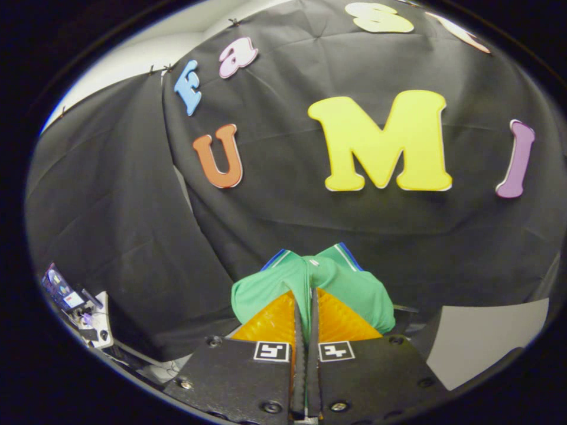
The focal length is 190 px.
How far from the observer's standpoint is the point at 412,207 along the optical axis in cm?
48.4

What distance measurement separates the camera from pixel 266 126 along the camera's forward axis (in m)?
0.614

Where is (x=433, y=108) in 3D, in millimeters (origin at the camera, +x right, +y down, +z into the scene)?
(354, -306, 299)

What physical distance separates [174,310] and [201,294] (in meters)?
0.279

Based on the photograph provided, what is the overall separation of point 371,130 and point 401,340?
20.65 inches

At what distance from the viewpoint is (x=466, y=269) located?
0.445 meters

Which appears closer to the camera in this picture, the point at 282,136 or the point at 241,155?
the point at 282,136

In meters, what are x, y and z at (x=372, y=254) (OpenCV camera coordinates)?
(0.331, 0.182, 0.657)

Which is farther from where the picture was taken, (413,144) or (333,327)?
(413,144)

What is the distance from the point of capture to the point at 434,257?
1.684 feet

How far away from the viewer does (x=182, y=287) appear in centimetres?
103.1

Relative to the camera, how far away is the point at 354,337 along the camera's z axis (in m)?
0.070

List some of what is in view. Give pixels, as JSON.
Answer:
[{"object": "green garment", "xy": [333, 280]}]

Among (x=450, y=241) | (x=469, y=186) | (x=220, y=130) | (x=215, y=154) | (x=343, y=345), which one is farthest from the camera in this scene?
(x=215, y=154)

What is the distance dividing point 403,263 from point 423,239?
0.145 m

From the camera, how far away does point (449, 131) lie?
310 millimetres

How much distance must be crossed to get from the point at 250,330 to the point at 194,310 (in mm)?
1369

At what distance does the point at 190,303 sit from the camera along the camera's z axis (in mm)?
1064
